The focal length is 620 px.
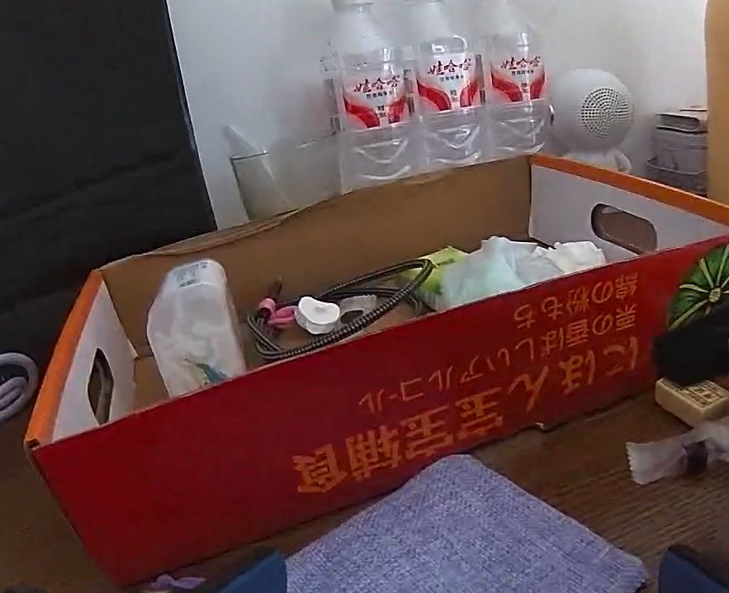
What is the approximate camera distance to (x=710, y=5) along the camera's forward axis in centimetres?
42.5

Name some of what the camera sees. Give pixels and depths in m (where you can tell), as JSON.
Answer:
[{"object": "white round speaker", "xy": [594, 111], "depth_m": 0.500}, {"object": "small tile", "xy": [696, 397]}, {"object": "red cardboard box", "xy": [344, 442], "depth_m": 0.220}, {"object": "black paper bag", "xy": [23, 118], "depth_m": 0.362}, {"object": "wrapped candy", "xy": [683, 455], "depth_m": 0.211}]

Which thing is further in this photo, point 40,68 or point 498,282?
point 40,68

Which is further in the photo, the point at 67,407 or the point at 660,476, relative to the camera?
the point at 67,407

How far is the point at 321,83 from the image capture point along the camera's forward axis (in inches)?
20.31

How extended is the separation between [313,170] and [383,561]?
0.354 m

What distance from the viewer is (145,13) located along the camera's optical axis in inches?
14.04

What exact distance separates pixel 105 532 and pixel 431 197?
321 millimetres

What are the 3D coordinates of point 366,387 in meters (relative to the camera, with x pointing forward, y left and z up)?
(0.214, 0.000, -0.032)

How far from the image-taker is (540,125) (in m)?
0.515

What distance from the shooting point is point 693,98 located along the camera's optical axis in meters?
0.603

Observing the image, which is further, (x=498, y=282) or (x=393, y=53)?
(x=393, y=53)

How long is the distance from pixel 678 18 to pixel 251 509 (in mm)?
642

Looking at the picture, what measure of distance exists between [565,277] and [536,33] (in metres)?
0.368

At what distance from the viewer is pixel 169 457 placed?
20.0cm

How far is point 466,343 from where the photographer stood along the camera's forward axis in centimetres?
22.1

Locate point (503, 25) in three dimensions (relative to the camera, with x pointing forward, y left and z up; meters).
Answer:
(0.490, -0.109, 0.239)

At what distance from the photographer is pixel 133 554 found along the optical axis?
0.684 ft
